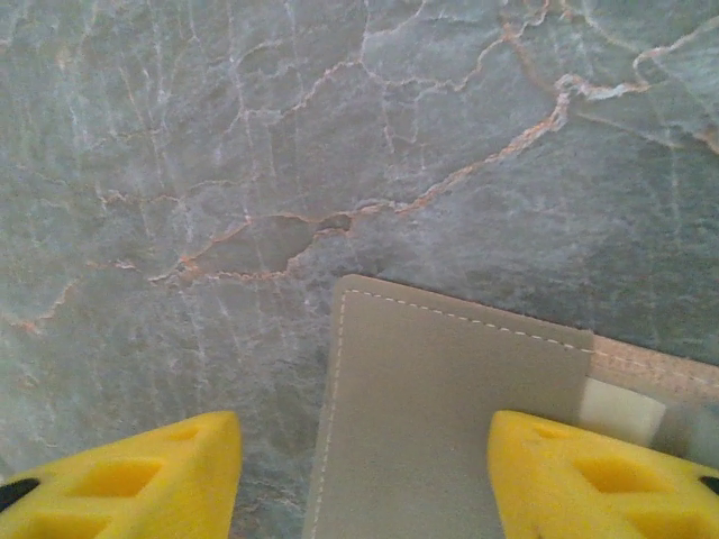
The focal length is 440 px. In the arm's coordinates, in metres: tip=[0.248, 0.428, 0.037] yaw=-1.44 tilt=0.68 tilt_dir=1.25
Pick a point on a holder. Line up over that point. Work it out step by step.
Holder: pixel (449, 382)
Spot straight below the gripper: (409, 397)
Error right in the image ~ 0.010 m
Error up in the image ~ 0.007 m
Image right, in the arm's axes = (cos(yaw), sin(yaw)) = (cos(-1.44), sin(-1.44)) = (0.130, -0.991)
Image up, in the arm's axes = (-sin(yaw), cos(yaw)) = (0.991, 0.130)
Move = error right * image right + error up * image up = 0.010 * (0.130, -0.991) + 0.007 * (0.991, 0.130) = (0.008, -0.009) m
New position = tip + move = (0.248, 0.428) + (0.008, -0.009) = (0.256, 0.419) m
Distance to move = sqrt(0.008**2 + (-0.009)**2) = 0.012 m
Lined up to begin with (within 0.02 m)? 0.012 < 0.02, so yes
